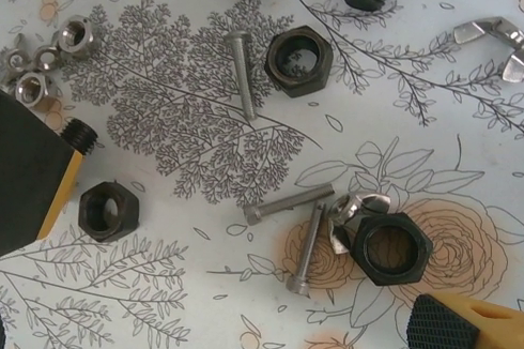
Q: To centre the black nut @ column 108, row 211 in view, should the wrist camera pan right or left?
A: left
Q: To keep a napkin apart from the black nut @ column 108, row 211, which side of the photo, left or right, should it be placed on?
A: right
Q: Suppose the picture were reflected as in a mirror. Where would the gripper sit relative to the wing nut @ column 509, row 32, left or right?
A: right
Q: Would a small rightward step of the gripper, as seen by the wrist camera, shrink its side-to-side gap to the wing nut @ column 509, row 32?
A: yes
